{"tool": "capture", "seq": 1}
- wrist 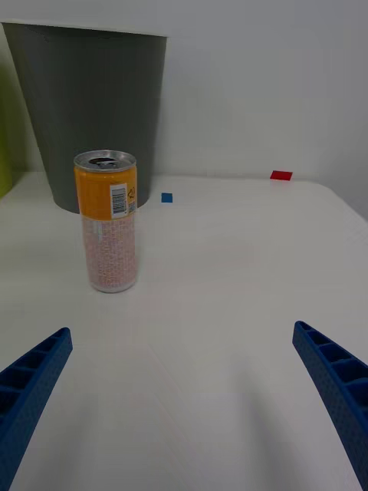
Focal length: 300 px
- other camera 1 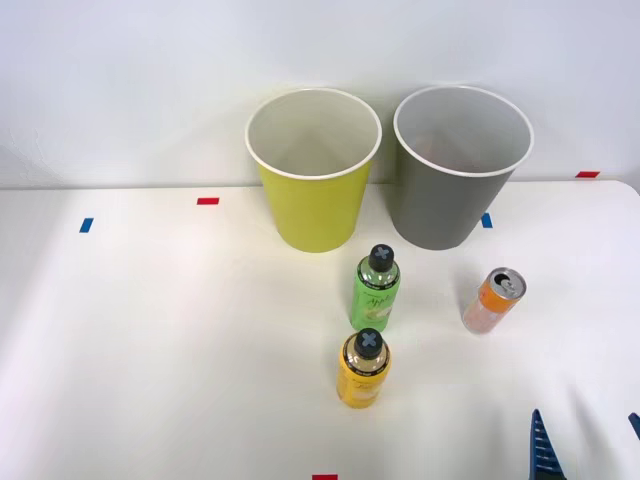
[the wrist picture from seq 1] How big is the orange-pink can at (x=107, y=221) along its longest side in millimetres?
139
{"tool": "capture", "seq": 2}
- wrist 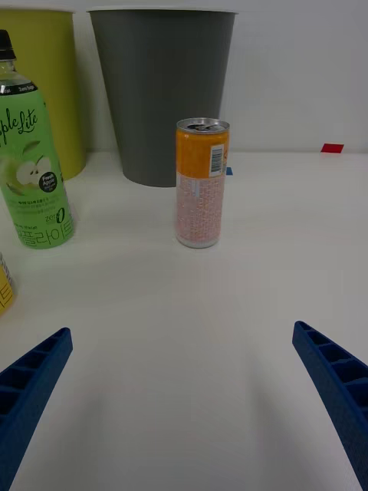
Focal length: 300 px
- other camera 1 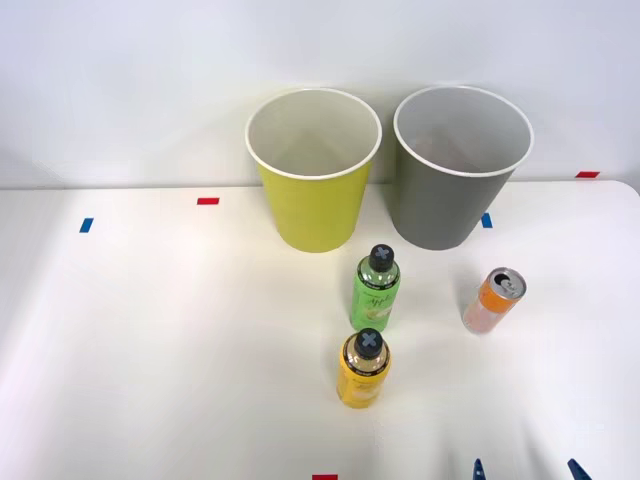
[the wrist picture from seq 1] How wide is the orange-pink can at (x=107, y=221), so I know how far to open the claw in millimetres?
46
